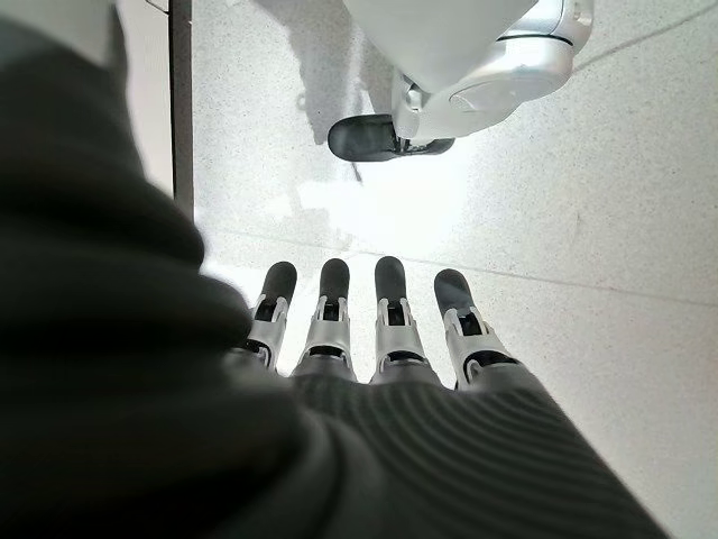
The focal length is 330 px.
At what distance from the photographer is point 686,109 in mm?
464

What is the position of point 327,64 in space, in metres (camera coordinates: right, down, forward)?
(-0.005, -0.313, 0.502)

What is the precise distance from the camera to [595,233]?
1.752 feet

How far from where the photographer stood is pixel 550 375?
0.614 m

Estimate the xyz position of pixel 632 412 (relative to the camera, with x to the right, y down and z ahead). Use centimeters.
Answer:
(57.1, 26.6, 61.9)

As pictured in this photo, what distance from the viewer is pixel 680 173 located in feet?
1.610

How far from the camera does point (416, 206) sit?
21.79 inches

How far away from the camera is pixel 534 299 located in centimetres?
57.6

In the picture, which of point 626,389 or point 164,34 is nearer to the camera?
point 164,34

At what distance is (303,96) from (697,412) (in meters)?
0.917

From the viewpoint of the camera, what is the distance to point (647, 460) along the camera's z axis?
0.649m

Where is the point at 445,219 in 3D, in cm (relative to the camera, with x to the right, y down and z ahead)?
(19.3, -8.8, 55.5)

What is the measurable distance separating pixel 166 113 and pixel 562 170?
58.3cm

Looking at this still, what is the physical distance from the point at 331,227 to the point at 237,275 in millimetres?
198

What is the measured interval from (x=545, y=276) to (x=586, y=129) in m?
0.232

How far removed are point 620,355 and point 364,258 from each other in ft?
1.608

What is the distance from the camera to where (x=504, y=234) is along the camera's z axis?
1.811 feet

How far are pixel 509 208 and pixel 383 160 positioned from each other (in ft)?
0.725

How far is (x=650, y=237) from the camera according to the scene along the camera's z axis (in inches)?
20.65
